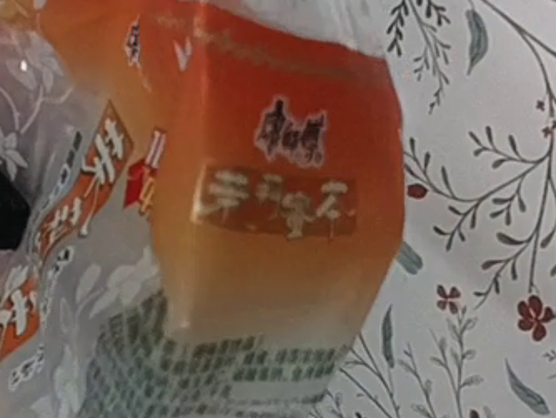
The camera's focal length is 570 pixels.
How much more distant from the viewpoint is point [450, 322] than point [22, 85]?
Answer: 5.8 in
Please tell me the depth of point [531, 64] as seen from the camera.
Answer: 8.6 in
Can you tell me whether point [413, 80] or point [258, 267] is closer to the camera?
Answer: point [258, 267]
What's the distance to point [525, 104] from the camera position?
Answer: 8.8 in
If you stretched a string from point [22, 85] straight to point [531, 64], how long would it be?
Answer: 7.7 in
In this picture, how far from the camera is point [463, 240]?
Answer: 10.1 in
